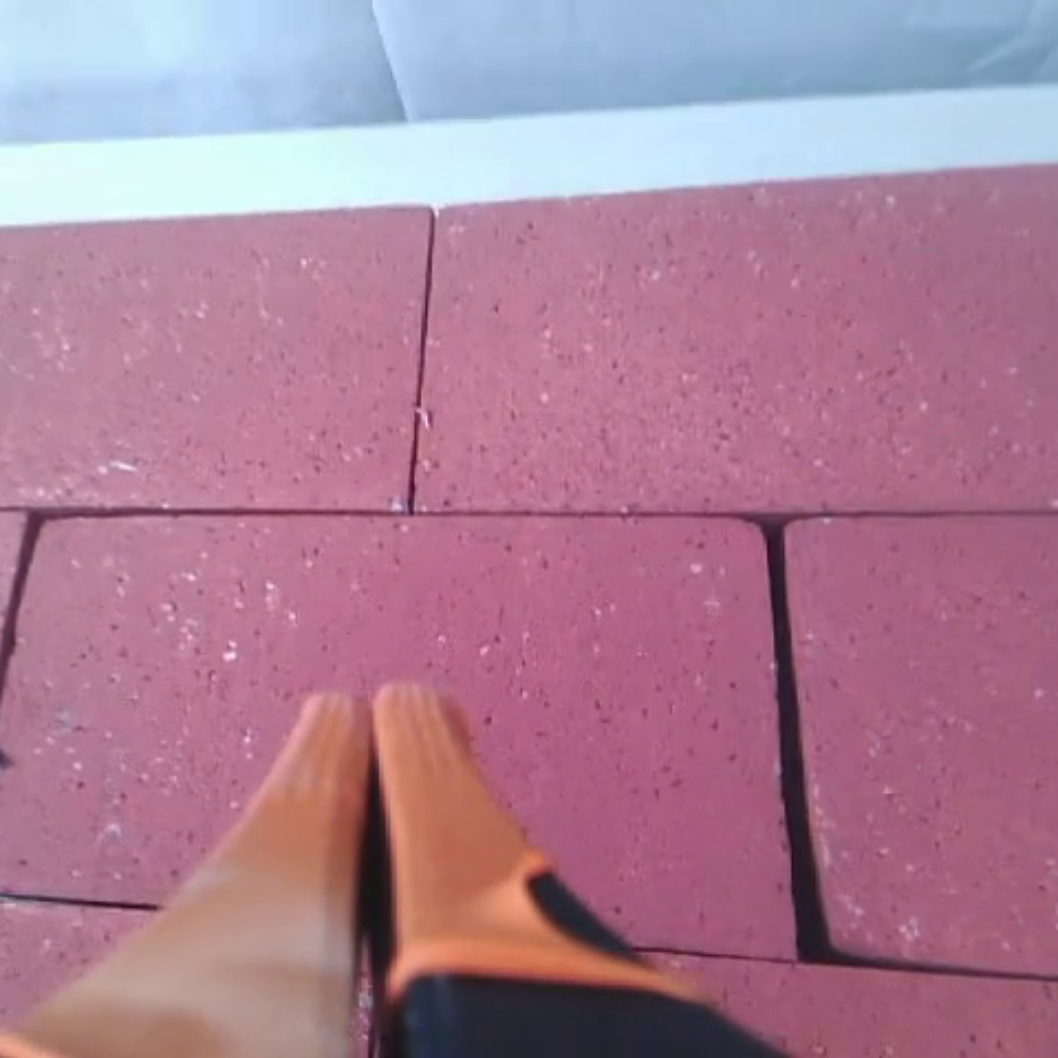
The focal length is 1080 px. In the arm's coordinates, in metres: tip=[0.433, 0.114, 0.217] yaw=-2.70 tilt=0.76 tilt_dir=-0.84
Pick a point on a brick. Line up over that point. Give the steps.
Brick: at (867, 342)
Going straight down, the gripper lands at: (552, 846)
Error right in the image ≈ 0.101 m
Error up in the image ≈ 0.146 m
Image right, in the arm's axes = (cos(yaw), sin(yaw)) = (cos(-2.70), sin(-2.70)) = (-0.904, -0.427)
Image up, in the arm's axes = (-sin(yaw), cos(yaw)) = (0.427, -0.904)
Move = error right * image right + error up * image up = 0.101 * (-0.904, -0.427) + 0.146 * (0.427, -0.904) = (-0.029, -0.175) m
New position = tip + move = (0.433, 0.114) + (-0.029, -0.175) = (0.404, -0.061) m
Length of the move = sqrt((-0.029)^2 + (-0.175)^2) = 0.177 m
Already lined up (within 0.02 m)? 0.177 >= 0.02, so no
